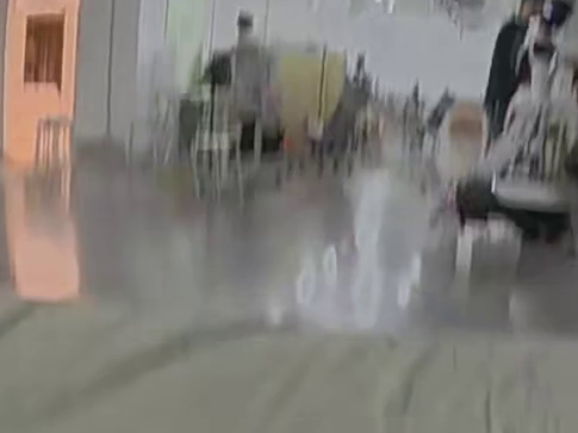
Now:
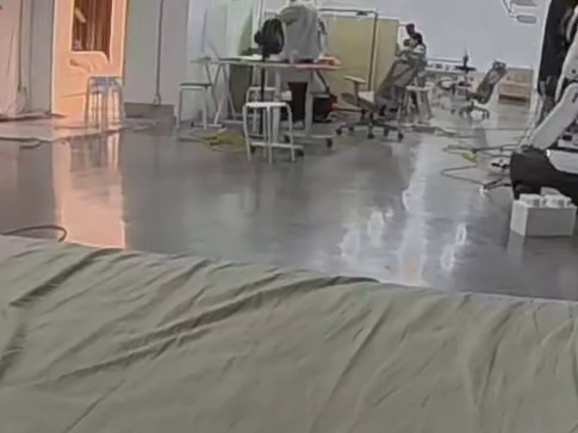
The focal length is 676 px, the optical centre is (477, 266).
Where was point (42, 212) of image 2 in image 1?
out of view
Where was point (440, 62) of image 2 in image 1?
[390, 93]
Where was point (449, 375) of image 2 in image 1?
[364, 415]
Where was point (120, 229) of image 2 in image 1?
[72, 268]
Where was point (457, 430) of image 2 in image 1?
out of view
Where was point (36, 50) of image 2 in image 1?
out of view
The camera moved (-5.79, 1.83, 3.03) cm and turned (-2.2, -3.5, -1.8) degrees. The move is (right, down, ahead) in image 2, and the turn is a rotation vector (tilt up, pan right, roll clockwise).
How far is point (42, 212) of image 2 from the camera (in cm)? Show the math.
Match in image 1: out of view, so can't triangulate
Estimated depth ≈ 333.0 cm
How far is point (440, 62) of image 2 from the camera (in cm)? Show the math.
Match in image 1: (390, 93)
Lens distortion: small
Without the rotation = (390, 93) rotated by (2.2, 3.5, 1.8) degrees = (437, 64)
Parallax in x = 437 - 440 = -3 px, too small to triangulate
Estimated depth ≈ 681.8 cm
